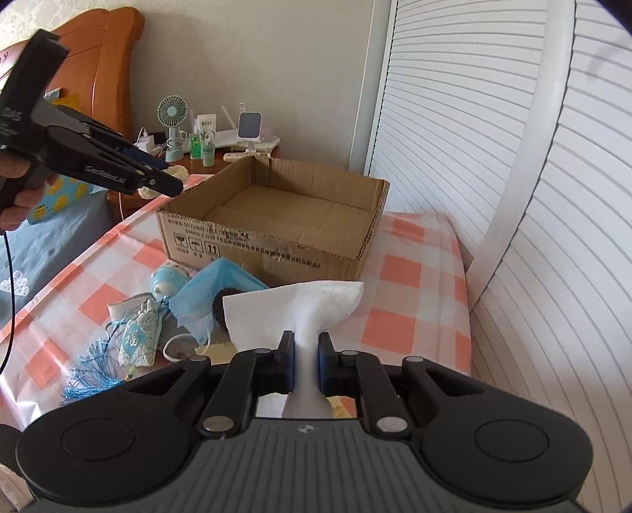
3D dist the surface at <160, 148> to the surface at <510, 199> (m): 0.957
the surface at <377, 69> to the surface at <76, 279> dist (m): 1.043
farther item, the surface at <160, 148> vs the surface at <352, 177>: surface at <160, 148>
